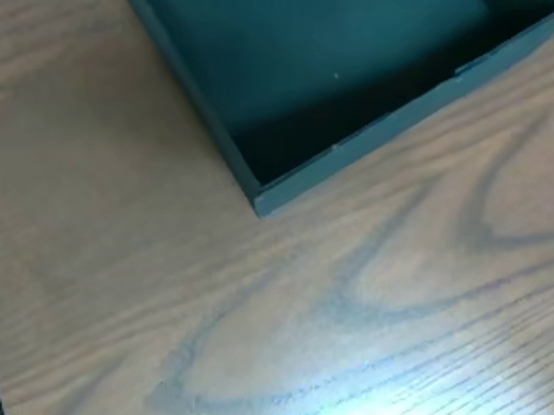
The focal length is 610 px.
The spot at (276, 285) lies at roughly 36.7 cm from the camera.
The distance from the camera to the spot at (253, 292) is 36.7 cm.
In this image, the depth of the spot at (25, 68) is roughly 38.8 cm.
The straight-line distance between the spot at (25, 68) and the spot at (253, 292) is 20.5 cm.
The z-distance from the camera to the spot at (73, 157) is 38.0 cm.
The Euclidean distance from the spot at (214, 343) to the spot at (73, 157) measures 14.4 cm.
